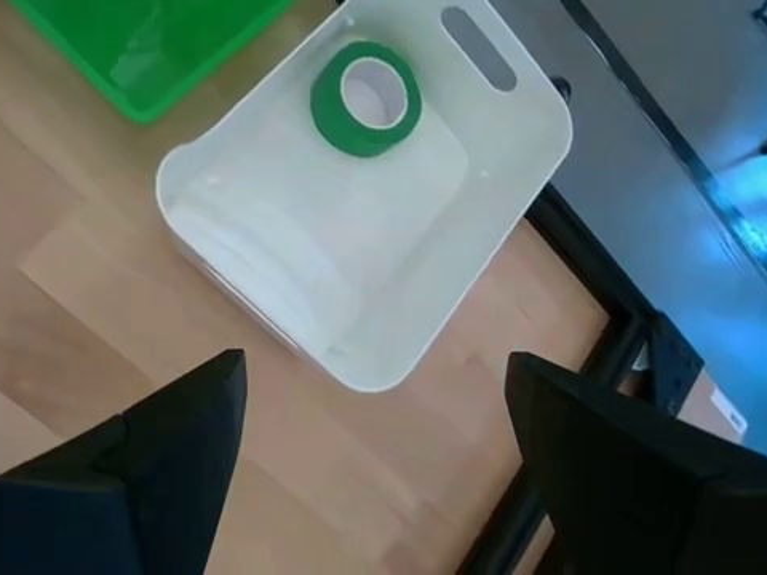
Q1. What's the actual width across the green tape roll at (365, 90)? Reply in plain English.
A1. 6.3 cm, roughly.

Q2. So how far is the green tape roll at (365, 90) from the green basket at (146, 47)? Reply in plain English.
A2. Around 12.1 cm.

